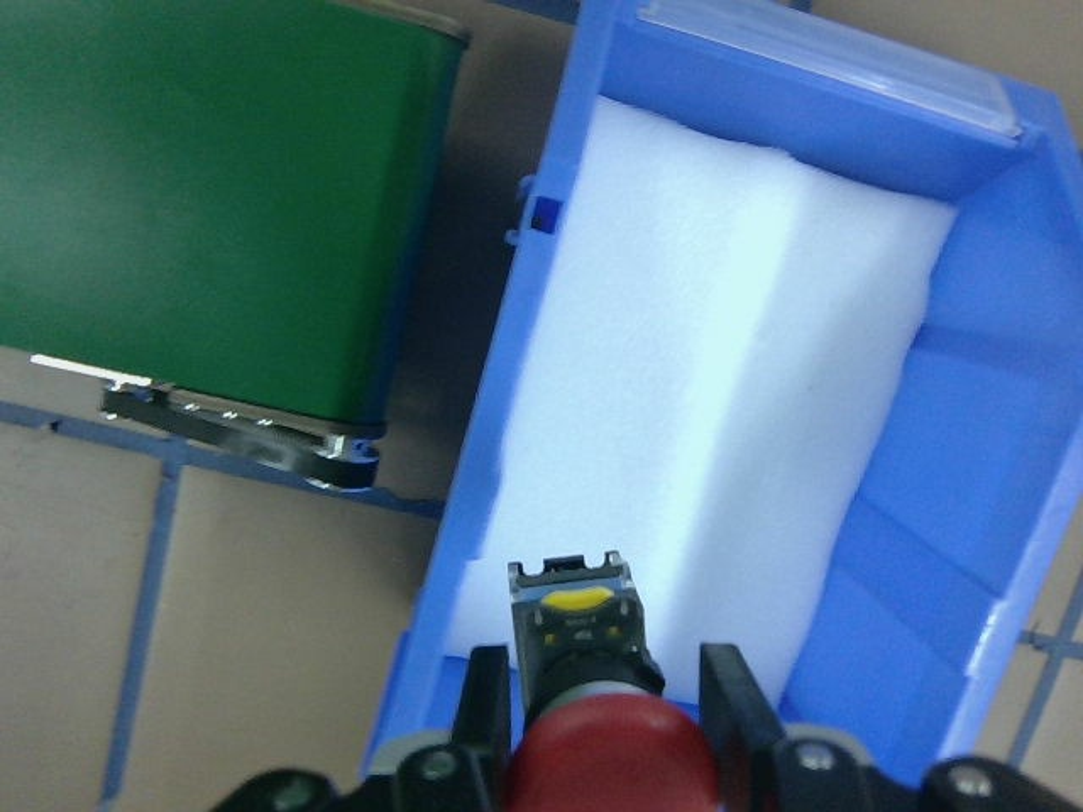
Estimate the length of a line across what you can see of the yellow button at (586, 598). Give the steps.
Actual span ~ 1.5 cm
Endpoints: (545, 603), (613, 595)
Apparent span = sqrt((613 - 545)**2 + (603 - 595)**2) = 68 px
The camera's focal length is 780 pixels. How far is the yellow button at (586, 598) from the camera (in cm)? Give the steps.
Distance from the camera = focal length * actual span / apparent span = 780 * 1.5 / 68 = 17.2 cm
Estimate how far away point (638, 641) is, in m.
0.166
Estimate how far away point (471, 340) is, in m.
0.374
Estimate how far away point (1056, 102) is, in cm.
31.4
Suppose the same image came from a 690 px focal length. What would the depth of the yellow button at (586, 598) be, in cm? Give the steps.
Distance from the camera = focal length * actual span / apparent span = 690 * 1.5 / 68 = 15.2 cm
